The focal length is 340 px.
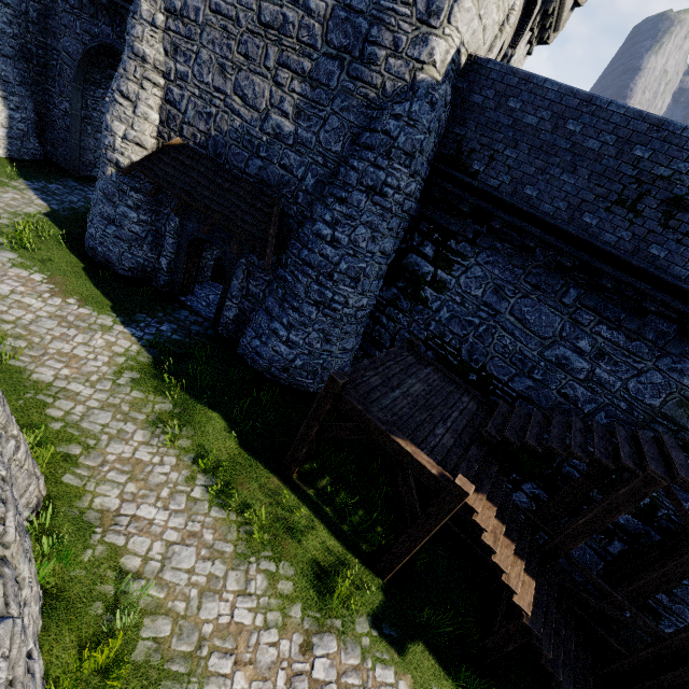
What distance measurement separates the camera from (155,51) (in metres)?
10.5

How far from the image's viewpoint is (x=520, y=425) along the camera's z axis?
25.7ft

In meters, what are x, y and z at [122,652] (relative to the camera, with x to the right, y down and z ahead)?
(-3.15, 4.37, 4.88)

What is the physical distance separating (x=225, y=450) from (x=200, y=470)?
76 centimetres

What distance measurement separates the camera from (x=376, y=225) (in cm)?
913

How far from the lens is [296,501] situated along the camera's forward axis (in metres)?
7.94

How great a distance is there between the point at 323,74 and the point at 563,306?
8636 mm

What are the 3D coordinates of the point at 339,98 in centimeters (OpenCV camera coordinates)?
(-12, -629, 881)

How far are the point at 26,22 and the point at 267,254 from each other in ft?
60.4

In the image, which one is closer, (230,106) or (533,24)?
(230,106)

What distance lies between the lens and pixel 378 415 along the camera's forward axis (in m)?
6.74

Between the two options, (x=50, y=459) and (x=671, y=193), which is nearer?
(x=50, y=459)

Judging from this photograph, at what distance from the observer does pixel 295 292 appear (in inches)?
402

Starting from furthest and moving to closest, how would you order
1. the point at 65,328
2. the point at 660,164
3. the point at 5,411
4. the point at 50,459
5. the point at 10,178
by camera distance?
the point at 10,178, the point at 65,328, the point at 660,164, the point at 50,459, the point at 5,411

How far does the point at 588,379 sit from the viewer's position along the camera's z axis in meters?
9.11

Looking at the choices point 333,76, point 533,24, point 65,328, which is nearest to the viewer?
point 333,76

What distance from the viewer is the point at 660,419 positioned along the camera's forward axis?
845 centimetres

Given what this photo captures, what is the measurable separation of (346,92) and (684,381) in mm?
10752

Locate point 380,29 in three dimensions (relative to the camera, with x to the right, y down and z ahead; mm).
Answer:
(837, -7305, 7992)

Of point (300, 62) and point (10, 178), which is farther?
point (10, 178)

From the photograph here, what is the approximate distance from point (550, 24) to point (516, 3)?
17.8ft

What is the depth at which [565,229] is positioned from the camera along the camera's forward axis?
8273mm

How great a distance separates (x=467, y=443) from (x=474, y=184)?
6665 mm
